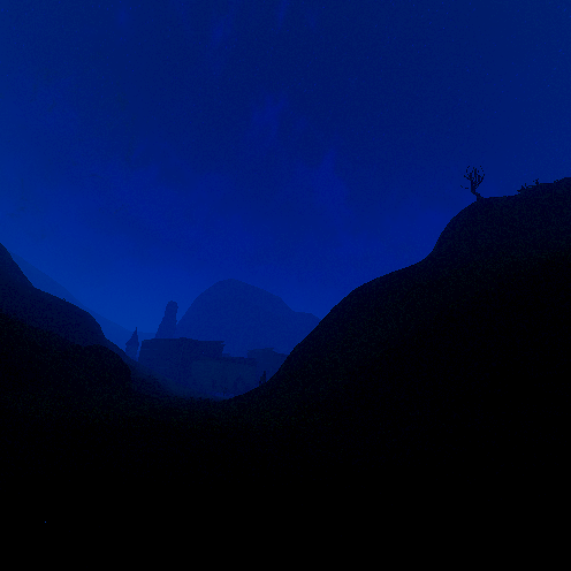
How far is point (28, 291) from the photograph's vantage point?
44.5 metres

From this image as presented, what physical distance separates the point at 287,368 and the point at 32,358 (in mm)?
15521

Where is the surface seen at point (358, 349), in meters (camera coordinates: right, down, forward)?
(4.30, 3.71, 21.83)

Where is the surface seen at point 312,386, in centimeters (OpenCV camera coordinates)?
(155, 561, 2114)

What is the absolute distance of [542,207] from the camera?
30.4 metres

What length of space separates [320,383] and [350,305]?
32.9 feet

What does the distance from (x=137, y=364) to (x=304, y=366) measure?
155ft

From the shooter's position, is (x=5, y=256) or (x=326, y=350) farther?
(x=5, y=256)

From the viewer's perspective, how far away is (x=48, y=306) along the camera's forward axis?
44.2m

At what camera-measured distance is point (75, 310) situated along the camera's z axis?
47881 millimetres

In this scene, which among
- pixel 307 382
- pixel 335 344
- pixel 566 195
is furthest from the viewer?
pixel 566 195

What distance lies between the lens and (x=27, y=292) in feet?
143

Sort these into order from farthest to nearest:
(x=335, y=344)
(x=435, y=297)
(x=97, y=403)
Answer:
(x=335, y=344) → (x=435, y=297) → (x=97, y=403)

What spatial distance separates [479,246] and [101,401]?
2861 centimetres

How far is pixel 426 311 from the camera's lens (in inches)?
741

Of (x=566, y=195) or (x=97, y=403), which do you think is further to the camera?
(x=566, y=195)

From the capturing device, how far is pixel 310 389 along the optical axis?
67.4ft

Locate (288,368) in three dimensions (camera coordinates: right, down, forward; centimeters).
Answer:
(25, 600, 2724)

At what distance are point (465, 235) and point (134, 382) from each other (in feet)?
113

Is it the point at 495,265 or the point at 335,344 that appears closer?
the point at 495,265

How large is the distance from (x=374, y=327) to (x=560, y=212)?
1992cm

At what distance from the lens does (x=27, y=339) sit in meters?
19.7

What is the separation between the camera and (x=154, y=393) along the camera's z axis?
39482 millimetres
